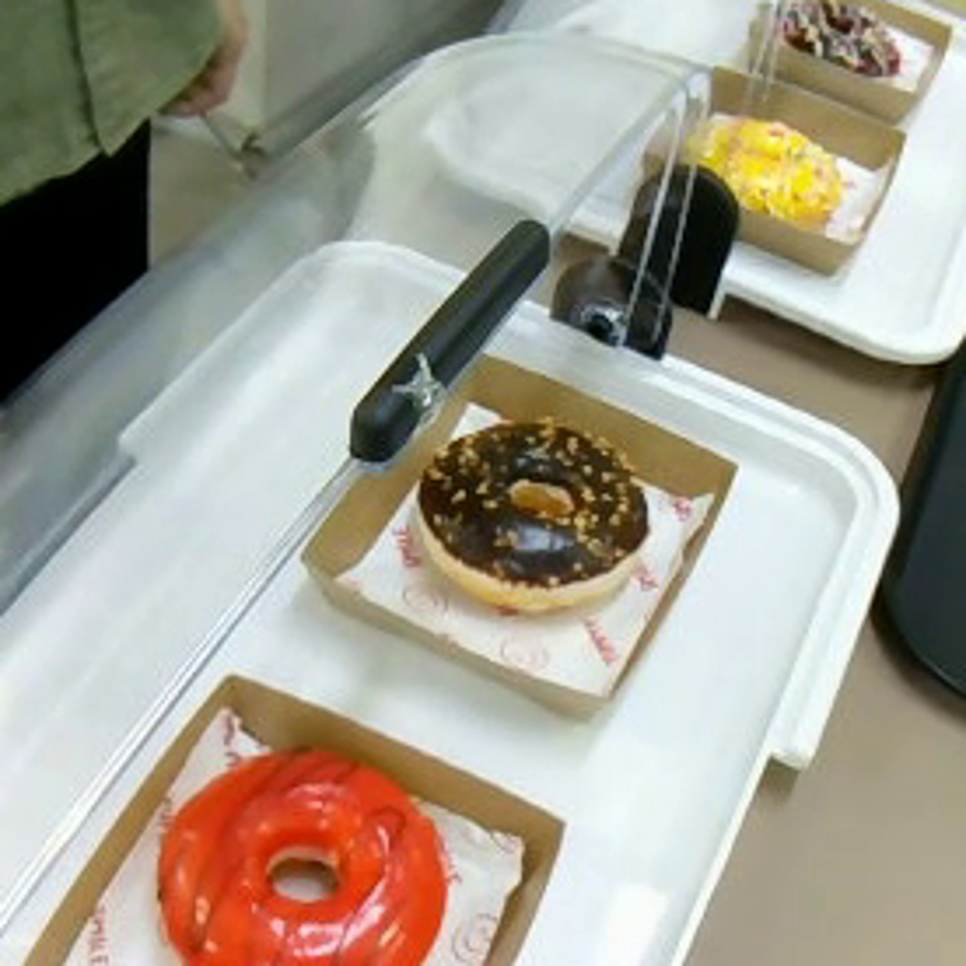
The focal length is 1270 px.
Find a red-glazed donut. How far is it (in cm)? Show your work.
Position in the image: (341, 953)
Edges: (165, 832), (434, 933)
Size in pixels = sqrt((434 - 165)^2 + (933 - 832)^2) = 287 px
Actual size: about 9.5 cm
Distance = focal length * actual size / size in pixels = 1270 * 9.5 / 287 = 42.0 cm
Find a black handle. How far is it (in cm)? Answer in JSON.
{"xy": [456, 334], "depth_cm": 30.3}
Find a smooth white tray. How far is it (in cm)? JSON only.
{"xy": [901, 306], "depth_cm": 67.0}
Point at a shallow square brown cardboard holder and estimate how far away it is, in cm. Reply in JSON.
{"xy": [285, 726], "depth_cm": 44.1}
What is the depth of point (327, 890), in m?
0.41
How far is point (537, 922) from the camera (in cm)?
43.2
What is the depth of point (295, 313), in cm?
58.2
